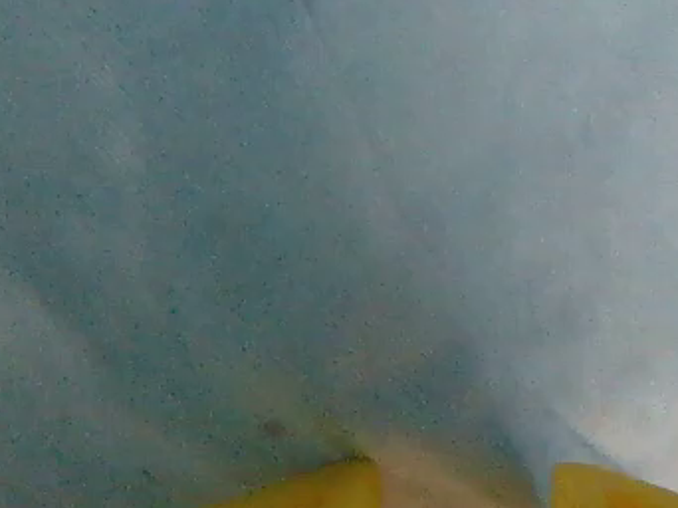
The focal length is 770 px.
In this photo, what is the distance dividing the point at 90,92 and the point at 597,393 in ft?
0.246

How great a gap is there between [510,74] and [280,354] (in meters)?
0.043

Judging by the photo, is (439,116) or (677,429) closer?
(439,116)

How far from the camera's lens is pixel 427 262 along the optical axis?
9.4 cm

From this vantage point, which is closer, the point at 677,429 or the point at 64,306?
the point at 64,306

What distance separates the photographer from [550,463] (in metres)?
0.106

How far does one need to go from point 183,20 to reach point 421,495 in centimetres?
6.5

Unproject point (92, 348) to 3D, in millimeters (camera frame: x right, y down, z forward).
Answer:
(-26, 10, 87)

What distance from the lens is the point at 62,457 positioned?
9.0 centimetres

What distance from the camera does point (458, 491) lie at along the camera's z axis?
0.104 meters

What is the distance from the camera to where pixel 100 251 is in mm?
85

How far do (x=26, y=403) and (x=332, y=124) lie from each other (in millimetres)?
44

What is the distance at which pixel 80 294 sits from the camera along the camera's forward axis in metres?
0.086

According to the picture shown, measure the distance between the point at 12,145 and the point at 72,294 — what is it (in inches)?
0.64

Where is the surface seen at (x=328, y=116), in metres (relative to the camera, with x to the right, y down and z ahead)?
(-0.001, -0.015, 0.087)

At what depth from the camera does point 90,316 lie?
0.087m

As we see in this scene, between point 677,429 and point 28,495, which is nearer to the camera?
point 28,495

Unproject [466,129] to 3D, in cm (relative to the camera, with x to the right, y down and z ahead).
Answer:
(1.5, -1.5, 9.1)

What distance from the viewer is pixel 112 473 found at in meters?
0.091

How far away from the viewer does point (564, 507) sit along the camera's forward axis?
0.268 feet
